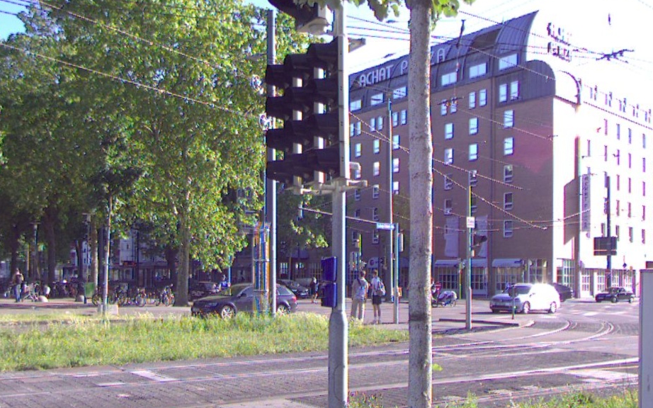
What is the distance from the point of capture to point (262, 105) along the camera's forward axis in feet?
20.1

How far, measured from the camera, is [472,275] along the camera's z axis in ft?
256

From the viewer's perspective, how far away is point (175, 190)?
1514 inches

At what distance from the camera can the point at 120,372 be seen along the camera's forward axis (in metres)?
10.9

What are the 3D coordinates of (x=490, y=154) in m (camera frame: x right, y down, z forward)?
(17.15, -4.90, 77.24)

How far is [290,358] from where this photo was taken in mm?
12961

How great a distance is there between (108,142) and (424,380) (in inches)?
775

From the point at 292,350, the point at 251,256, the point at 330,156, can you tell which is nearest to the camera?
the point at 330,156

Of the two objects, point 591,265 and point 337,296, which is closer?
point 337,296

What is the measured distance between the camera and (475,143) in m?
78.7

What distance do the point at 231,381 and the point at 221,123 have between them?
23075mm

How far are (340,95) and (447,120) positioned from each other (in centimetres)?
7761

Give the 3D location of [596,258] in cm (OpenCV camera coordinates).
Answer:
(2876, 577, 7842)

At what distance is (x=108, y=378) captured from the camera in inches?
404

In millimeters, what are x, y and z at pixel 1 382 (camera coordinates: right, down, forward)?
(-4700, 2470, 9502)

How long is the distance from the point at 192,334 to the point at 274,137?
1172 cm

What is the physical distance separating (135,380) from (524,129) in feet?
226

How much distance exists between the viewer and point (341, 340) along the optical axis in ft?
19.0

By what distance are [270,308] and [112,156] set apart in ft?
33.8

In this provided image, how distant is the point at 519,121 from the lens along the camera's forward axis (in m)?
74.9

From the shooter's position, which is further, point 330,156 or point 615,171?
point 615,171

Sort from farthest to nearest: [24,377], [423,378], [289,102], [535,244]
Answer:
[535,244] > [423,378] > [24,377] > [289,102]

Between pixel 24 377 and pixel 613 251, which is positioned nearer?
pixel 24 377
